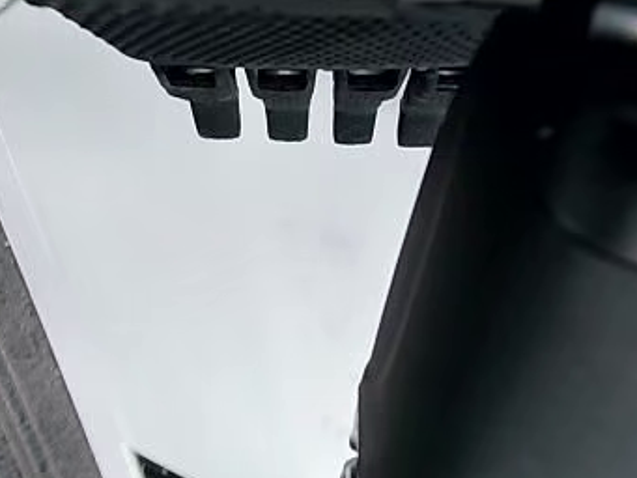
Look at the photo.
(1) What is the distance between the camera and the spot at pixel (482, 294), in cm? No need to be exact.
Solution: 4 centimeters or so.
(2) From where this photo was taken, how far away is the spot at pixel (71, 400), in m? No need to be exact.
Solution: 0.65 meters from the camera.
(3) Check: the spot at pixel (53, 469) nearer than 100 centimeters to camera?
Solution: yes
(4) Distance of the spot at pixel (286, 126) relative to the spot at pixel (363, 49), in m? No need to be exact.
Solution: Just about 0.08 meters.
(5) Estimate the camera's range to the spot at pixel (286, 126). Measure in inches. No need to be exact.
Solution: Roughly 6 inches from the viewpoint.
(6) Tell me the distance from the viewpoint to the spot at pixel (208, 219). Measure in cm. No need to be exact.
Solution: It's about 34 centimeters away.
